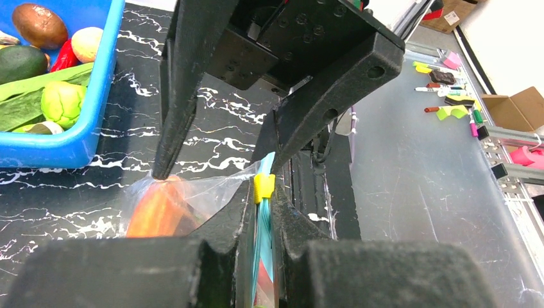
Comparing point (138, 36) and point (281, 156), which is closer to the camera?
point (281, 156)

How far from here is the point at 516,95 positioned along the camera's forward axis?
6.135 feet

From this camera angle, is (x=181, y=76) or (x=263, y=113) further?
(x=263, y=113)

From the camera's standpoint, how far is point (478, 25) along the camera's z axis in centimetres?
237.1

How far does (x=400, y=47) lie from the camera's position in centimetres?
12.9

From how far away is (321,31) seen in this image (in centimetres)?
13.1

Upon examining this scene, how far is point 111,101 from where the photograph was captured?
480mm

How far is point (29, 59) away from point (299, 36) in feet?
1.578

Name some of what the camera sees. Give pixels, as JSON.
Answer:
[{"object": "zipper", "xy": [262, 256]}]

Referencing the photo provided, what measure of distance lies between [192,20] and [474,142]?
30.93 inches

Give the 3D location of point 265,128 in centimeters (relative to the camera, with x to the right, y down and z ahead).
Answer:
(-0.1, -1.9, 18.8)

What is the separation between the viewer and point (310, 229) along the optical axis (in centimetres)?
8.6

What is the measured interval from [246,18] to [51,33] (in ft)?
1.591

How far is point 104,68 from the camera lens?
36.1 centimetres

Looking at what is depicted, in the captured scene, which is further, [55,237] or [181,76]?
[55,237]

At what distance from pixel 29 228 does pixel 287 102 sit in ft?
1.302

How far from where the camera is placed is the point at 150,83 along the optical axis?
20.42 inches

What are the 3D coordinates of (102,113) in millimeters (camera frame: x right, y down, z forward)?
(-257, -67, 430)
